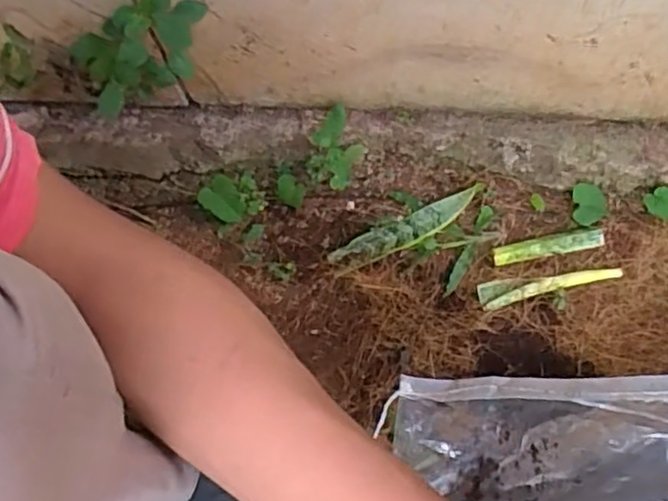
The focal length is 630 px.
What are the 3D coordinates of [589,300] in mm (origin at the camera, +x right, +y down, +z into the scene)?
(237, 46, 559)

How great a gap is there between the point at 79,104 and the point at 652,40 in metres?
0.578

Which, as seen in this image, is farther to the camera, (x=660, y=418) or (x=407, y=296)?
(x=407, y=296)

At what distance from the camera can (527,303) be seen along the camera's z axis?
1.857 feet

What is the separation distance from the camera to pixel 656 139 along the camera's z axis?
1.865ft

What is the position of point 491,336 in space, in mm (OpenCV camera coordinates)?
(145, 78, 562)

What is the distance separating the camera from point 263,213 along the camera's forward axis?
0.670 metres

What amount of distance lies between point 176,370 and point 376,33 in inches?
14.28

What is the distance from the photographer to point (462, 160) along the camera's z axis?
62.3cm

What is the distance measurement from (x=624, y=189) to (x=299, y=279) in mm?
333

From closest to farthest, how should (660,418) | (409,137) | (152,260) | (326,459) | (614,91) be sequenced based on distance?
(326,459)
(152,260)
(660,418)
(614,91)
(409,137)

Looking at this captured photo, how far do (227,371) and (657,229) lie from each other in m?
0.449

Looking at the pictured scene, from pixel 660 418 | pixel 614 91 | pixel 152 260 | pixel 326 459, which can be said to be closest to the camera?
pixel 326 459

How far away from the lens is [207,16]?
0.571m

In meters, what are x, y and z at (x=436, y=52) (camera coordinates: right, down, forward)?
(0.093, -0.178, 0.550)

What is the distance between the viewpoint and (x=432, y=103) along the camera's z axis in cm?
60.9

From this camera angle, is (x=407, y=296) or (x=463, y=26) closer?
(x=463, y=26)

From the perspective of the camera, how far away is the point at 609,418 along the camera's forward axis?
1.645 ft

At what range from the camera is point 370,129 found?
0.637 m

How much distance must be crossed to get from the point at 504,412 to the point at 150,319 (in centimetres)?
32.8

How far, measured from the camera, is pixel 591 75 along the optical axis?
53.5cm

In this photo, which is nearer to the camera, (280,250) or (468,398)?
(468,398)

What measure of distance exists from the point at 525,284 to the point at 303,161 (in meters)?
0.265
